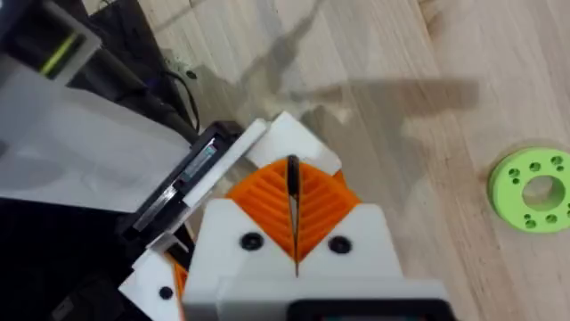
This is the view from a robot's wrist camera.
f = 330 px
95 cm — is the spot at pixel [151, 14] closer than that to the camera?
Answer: yes
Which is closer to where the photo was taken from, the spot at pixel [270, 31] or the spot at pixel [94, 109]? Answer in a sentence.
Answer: From the camera's viewpoint, the closer of the spot at pixel [270, 31] and the spot at pixel [94, 109] is the spot at pixel [94, 109].
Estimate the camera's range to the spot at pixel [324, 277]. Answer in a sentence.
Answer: From where the picture was taken, the spot at pixel [324, 277] is about 11.3 cm away.
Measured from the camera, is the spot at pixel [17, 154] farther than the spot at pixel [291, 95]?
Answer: no
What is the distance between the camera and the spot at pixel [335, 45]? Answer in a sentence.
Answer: Along the camera's viewing axis, the spot at pixel [335, 45] is 35.5 cm out.
